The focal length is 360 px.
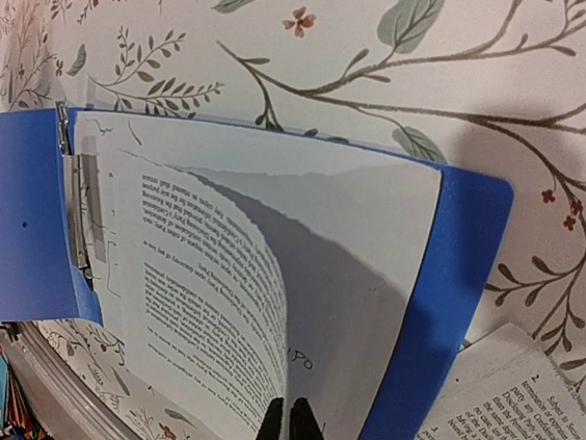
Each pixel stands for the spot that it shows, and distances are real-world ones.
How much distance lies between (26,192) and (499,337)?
0.885 feet

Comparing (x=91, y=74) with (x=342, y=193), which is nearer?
(x=342, y=193)

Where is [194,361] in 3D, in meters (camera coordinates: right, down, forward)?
(-0.054, 0.078, 0.182)

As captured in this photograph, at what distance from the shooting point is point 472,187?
96mm

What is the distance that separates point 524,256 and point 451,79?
0.187 feet

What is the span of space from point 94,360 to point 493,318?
0.312 m

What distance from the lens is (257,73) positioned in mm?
120

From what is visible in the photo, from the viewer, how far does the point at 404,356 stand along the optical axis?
119 mm

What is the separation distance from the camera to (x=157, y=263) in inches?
6.88

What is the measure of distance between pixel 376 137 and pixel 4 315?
0.282m

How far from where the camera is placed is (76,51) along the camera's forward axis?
172 millimetres

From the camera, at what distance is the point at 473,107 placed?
9.0cm

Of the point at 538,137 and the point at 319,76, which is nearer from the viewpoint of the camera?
the point at 538,137

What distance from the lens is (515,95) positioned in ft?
0.271

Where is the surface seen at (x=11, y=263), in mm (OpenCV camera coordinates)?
(-201, 30, 197)

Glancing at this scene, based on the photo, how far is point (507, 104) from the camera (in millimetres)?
85

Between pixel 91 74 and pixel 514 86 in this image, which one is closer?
pixel 514 86

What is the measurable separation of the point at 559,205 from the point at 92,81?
0.727 ft

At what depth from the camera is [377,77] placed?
0.101m

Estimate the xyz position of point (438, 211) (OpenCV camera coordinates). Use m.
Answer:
(0.044, -0.003, 0.102)

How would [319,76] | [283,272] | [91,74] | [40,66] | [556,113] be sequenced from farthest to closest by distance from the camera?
[40,66], [91,74], [283,272], [319,76], [556,113]

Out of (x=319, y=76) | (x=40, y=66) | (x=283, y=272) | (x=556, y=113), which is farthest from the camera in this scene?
(x=40, y=66)

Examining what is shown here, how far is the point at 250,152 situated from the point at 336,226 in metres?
0.042
